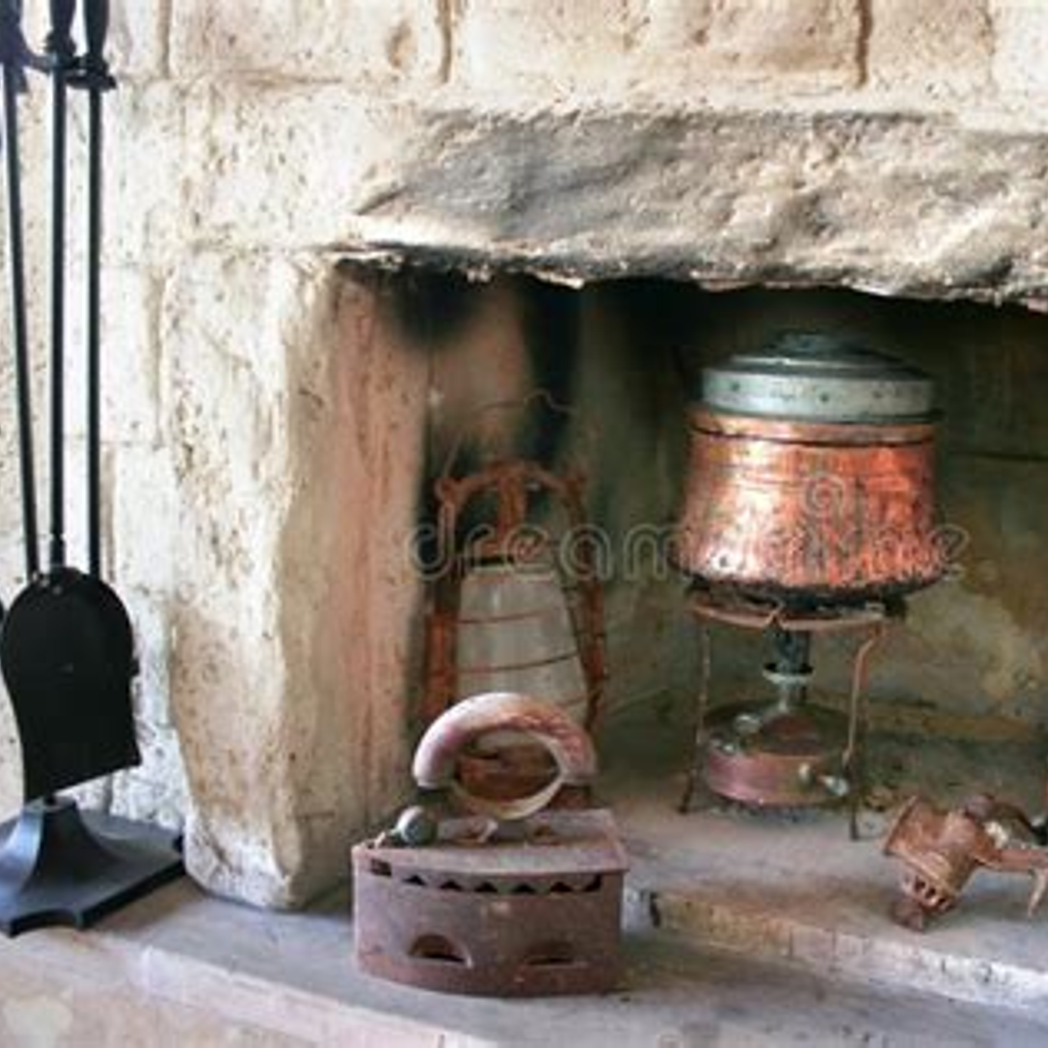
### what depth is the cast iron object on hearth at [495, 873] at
1.494 meters

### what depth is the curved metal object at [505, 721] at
1.536 meters

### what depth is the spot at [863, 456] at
1.622 meters

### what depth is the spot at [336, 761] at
1.650 meters

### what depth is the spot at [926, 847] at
1.556 meters

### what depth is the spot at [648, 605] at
2.061 meters

